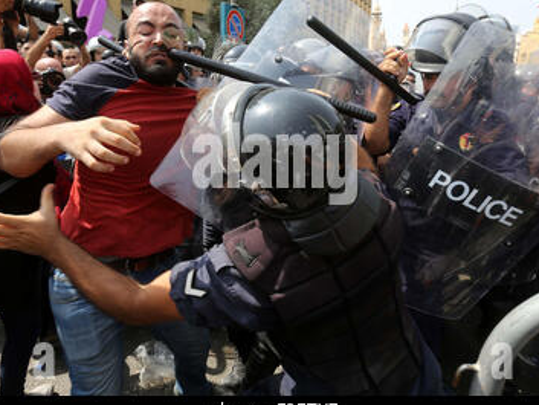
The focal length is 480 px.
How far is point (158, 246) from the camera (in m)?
1.467
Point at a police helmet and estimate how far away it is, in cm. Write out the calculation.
Position in the image: (286, 126)
Edges: (275, 87), (300, 216)
Apparent span = sqrt((300 - 275)^2 + (216 - 87)^2) = 131 px
Real span: about 26.0 cm
Depth = focal length * real span / apparent span = 480 * 26.0 / 131 = 95.3 cm
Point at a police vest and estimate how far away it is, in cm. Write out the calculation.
Position in the image: (335, 304)
Edges: (251, 222), (414, 382)
Apparent span = sqrt((414 - 251)^2 + (382 - 222)^2) = 228 px
Real span: about 47.9 cm
Depth = focal length * real span / apparent span = 480 * 47.9 / 228 = 100.8 cm
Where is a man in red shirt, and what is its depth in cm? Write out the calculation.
Position in the image: (116, 191)
Edges: (116, 393), (132, 14)
Apparent span = sqrt((132 - 116)^2 + (393 - 14)^2) = 379 px
Real span: about 112.0 cm
Depth = focal length * real span / apparent span = 480 * 112.0 / 379 = 141.8 cm
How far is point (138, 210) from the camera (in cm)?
142.3
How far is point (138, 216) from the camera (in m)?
1.427
